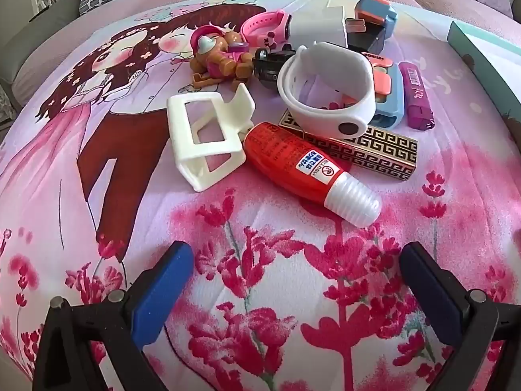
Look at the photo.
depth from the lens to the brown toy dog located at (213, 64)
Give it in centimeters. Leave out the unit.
16
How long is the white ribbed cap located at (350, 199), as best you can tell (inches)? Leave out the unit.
1
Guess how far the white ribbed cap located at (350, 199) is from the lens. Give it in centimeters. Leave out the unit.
11
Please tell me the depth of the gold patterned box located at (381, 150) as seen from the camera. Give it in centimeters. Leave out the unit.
12
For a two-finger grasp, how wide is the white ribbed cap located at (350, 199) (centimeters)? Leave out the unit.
2
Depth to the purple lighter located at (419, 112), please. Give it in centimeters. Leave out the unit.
15
